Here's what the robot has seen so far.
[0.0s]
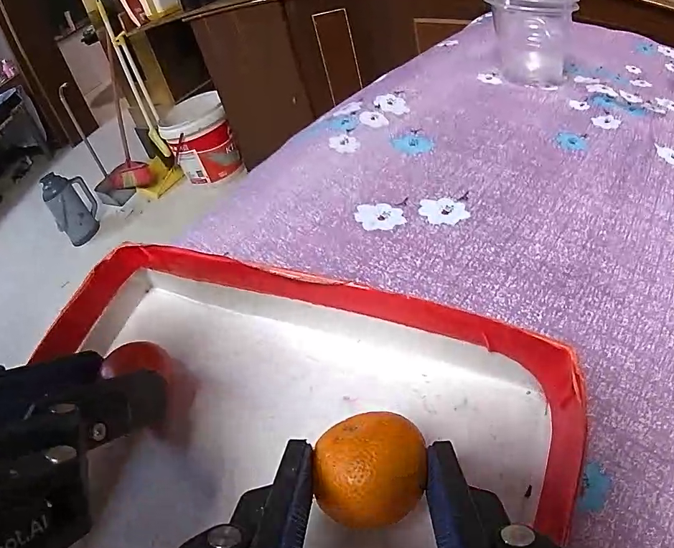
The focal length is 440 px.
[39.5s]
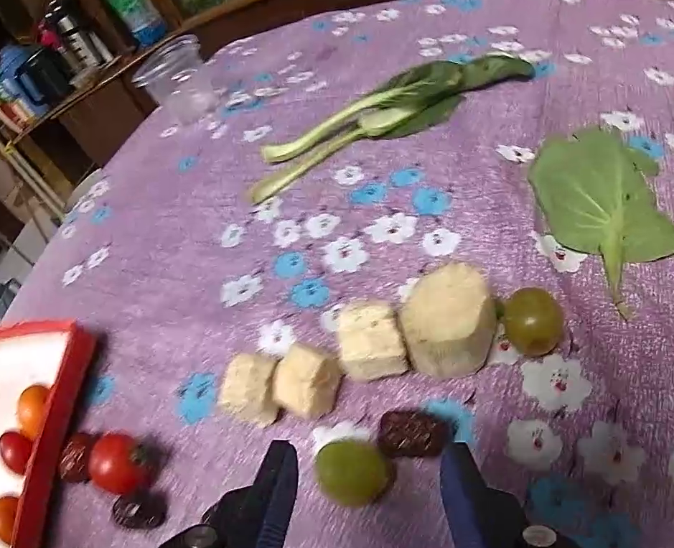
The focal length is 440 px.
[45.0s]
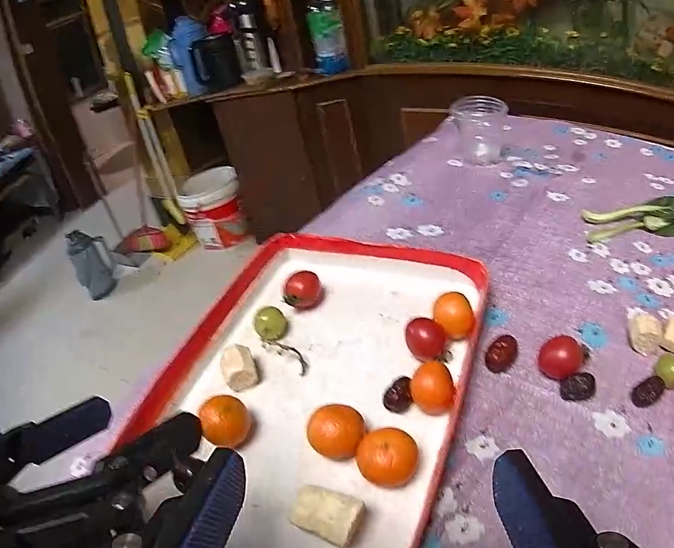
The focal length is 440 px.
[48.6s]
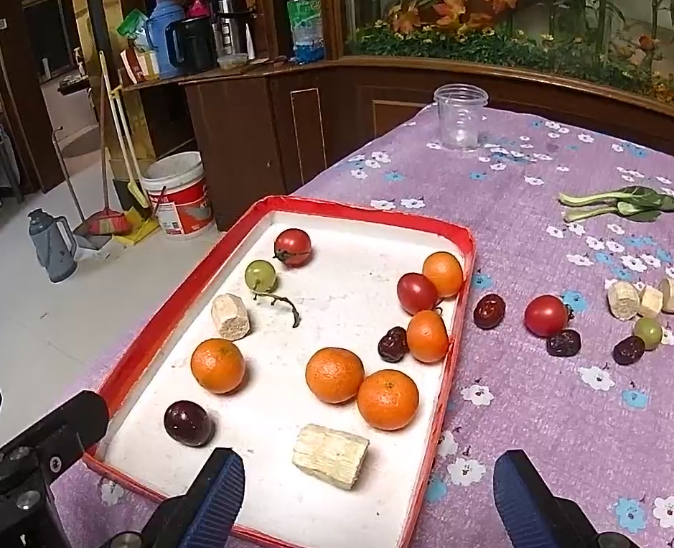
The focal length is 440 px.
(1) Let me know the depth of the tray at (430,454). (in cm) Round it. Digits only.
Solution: 21
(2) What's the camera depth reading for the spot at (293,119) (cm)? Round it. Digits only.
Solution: 158
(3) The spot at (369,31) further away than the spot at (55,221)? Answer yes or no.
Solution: No.
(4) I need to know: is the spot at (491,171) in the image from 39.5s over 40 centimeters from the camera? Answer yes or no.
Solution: No.
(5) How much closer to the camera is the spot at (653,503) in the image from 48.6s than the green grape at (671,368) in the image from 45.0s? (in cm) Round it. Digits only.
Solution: 6
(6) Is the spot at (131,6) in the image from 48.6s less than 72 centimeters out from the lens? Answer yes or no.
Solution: No.
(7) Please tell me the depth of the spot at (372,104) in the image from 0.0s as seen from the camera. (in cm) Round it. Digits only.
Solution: 31
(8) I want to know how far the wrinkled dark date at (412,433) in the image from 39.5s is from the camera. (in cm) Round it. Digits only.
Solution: 14
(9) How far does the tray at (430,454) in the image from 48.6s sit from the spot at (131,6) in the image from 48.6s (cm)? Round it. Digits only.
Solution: 222
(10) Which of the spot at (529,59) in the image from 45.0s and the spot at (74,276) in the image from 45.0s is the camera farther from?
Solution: spot at (74,276) in the image from 45.0s
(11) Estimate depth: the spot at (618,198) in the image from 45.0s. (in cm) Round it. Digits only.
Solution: 47
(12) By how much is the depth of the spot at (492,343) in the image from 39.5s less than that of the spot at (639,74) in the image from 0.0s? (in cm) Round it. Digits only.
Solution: 15
